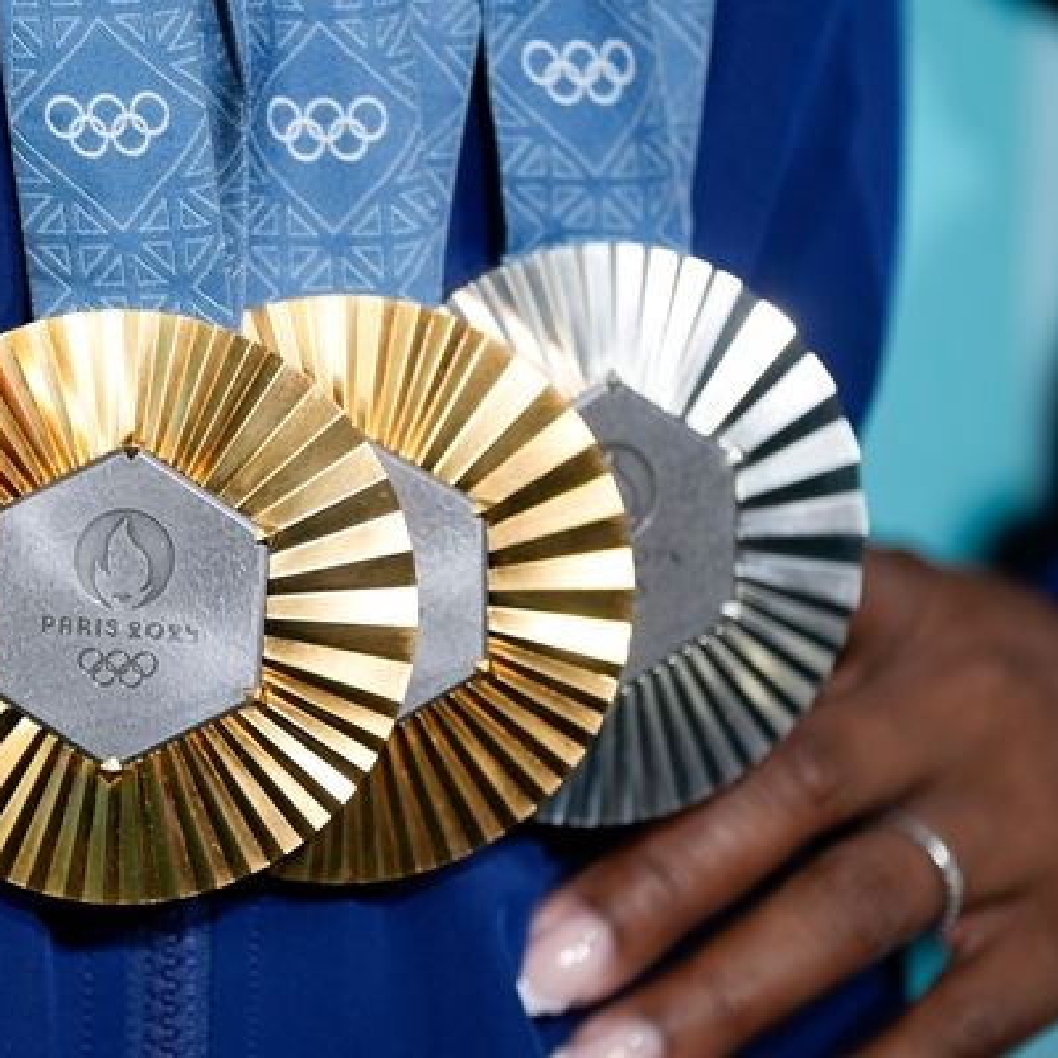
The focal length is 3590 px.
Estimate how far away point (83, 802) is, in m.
0.515
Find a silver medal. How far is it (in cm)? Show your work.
Pixel: (694, 506)
Opposite edges: (646, 247), (736, 776)
Size in pixels = sqrt((736 - 646)^2 + (776 - 247)^2) = 537 px
True size ≈ 8.2 cm
Distance from the camera = focal length * true size / size in pixels = 3590 * 8.2 / 537 = 54.8 cm
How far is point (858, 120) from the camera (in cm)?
57.5
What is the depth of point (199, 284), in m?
0.519
